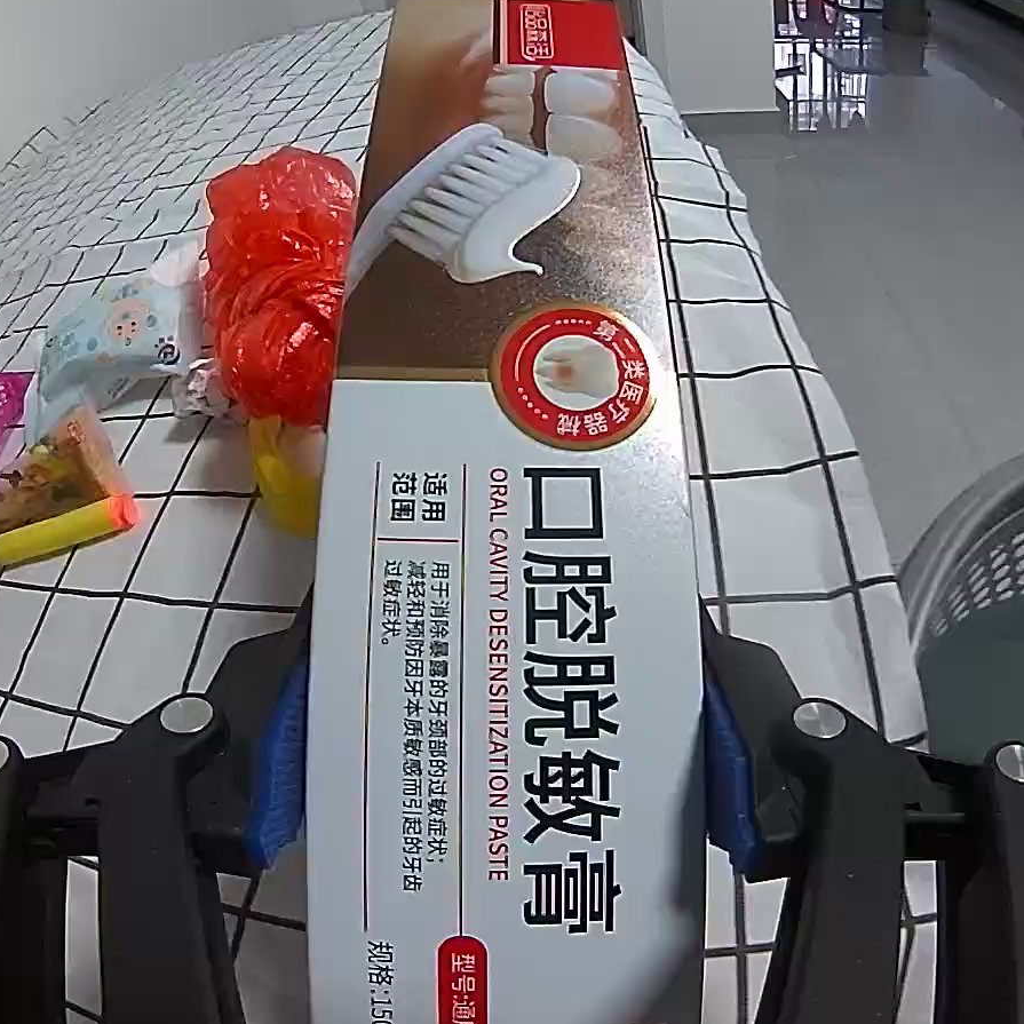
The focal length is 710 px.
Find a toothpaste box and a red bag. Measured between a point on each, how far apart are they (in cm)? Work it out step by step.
Toothpaste box: pixel (507, 649), depth ≈ 8.7 cm
Red bag: pixel (278, 240), depth ≈ 25.4 cm
Gap in the image plane ≈ 13.0 cm
Depth gap = 25.4 - 8.7 = 16.7 cm
Straight-line distance = √(gap in the image plane² + depth gap²) = √(13.0² + 16.7²) = 21.2 cm
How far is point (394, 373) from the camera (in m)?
0.103
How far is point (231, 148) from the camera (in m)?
0.554
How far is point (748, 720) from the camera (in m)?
0.079
